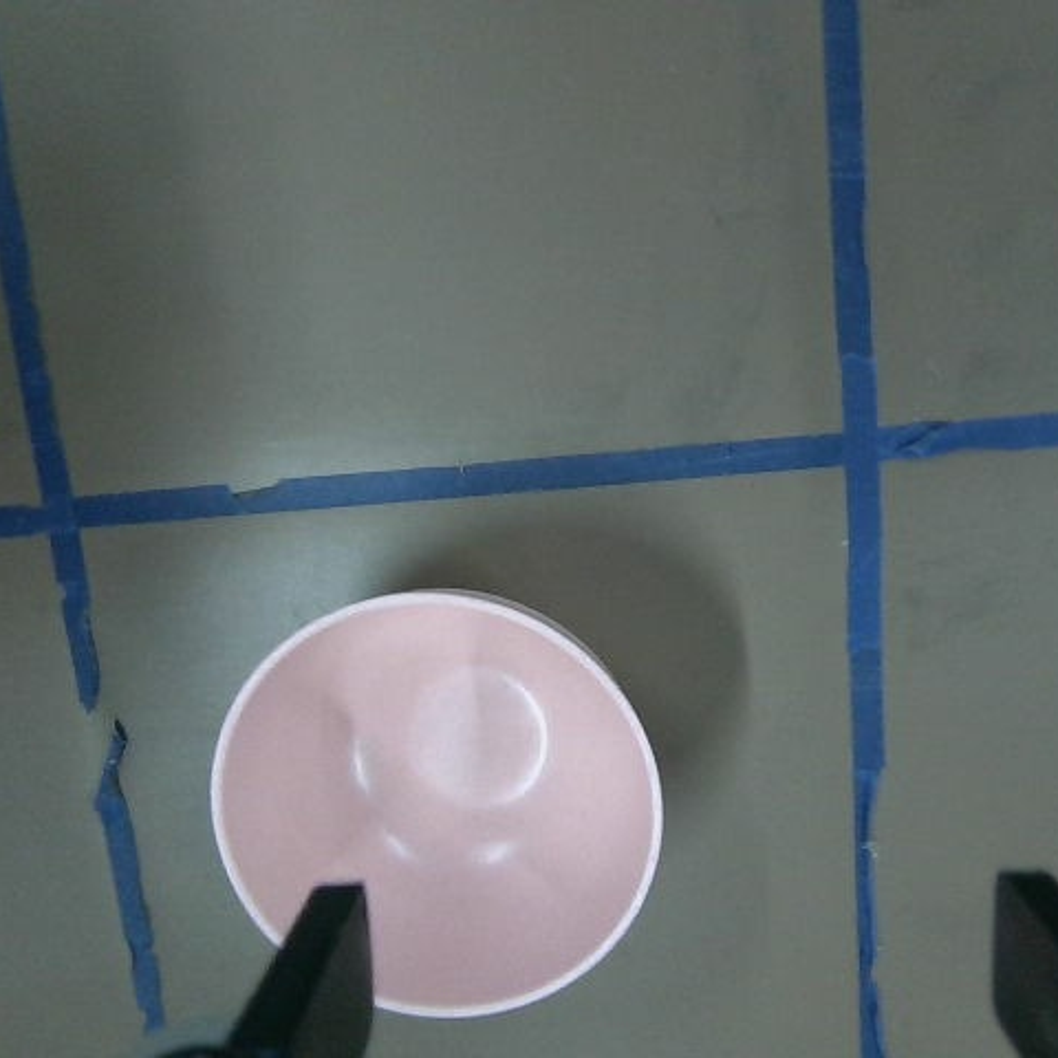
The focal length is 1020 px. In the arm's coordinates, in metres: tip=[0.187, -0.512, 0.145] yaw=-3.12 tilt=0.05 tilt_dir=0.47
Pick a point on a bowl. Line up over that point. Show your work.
Bowl: at (430, 748)
Going straight down, the gripper lands at: (664, 659)
Offset right in the image ≈ -0.072 m
Offset up in the image ≈ -0.027 m
Image right, in the arm's axes = (cos(yaw), sin(yaw)) = (cos(-3.12), sin(-3.12)) = (-1.000, -0.022)
Image up, in the arm's axes = (-sin(yaw), cos(yaw)) = (0.022, -1.000)
Move = offset right · image right + offset up · image up = -0.072 · (-1.000, -0.022) + (-0.027) · (0.022, -1.000) = (0.071, 0.029) m
Target = tip + move = (0.187, -0.512) + (0.071, 0.029) = (0.258, -0.483) m
Distance to move = √(0.071² + 0.029²) = 0.077 m
Lined up before moving (within 0.02 m)? 0.077 ≥ 0.02, so no
